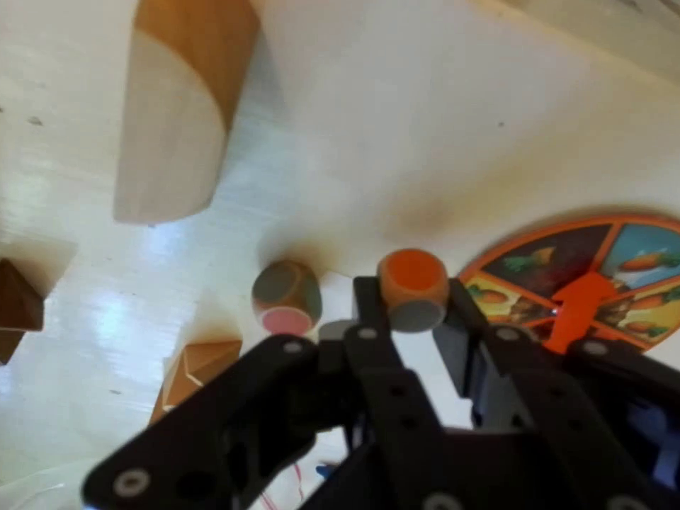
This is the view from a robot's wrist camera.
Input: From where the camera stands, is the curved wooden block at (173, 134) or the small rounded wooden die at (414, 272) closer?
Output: the curved wooden block
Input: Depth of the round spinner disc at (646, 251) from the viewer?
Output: about 170 millimetres
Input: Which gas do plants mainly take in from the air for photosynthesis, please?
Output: Carbon dioxide
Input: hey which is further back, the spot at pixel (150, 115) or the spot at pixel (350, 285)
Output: the spot at pixel (350, 285)
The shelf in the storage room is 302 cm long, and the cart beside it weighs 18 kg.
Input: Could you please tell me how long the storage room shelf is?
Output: 302 cm
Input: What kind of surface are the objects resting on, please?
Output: A pale, shiny, whitish surface
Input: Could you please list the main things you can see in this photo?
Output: Wooden blocks, dice with colored spots, a spinner, a black gripper
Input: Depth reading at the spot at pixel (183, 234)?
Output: about 166 millimetres
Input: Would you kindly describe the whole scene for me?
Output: A black gripper reaches in over a pale, glossy surface and has a small wooden die with colored spots between its fingers. Another die and several wooden blocks lie to the left. On the right is a round, orange-rimmed spinner with pictures of vegetables and an orange arrow.
